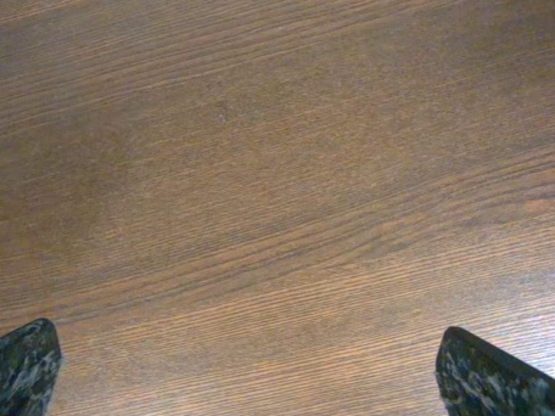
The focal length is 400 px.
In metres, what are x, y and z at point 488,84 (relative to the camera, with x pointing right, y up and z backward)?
(0.153, 0.090, -0.293)

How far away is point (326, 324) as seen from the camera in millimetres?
274

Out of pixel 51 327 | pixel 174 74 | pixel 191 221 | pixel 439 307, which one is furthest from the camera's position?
pixel 174 74

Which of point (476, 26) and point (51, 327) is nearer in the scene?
point (51, 327)

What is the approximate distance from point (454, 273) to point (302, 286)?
103 millimetres

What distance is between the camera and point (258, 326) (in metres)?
0.28

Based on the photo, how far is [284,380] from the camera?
0.887 feet

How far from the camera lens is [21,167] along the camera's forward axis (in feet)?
1.02

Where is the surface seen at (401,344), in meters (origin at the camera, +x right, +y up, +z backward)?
(0.082, -0.092, -0.269)

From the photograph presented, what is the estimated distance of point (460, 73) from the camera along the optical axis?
296 mm

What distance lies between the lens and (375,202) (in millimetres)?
285

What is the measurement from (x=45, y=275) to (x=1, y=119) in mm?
141

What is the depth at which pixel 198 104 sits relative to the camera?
30.8 cm

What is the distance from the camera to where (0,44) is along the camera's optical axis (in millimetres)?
332

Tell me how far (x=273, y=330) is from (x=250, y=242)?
63mm

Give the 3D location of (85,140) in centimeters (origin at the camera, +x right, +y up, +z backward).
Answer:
(-15.5, 5.5, -31.1)

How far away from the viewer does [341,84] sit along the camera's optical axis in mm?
302

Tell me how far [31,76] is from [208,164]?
180 millimetres

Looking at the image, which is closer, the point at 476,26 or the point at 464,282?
the point at 464,282

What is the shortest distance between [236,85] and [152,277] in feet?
0.53

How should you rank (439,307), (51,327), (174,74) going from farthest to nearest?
(174,74)
(439,307)
(51,327)

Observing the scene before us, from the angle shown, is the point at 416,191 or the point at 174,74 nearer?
the point at 416,191

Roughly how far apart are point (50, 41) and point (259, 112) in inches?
7.77
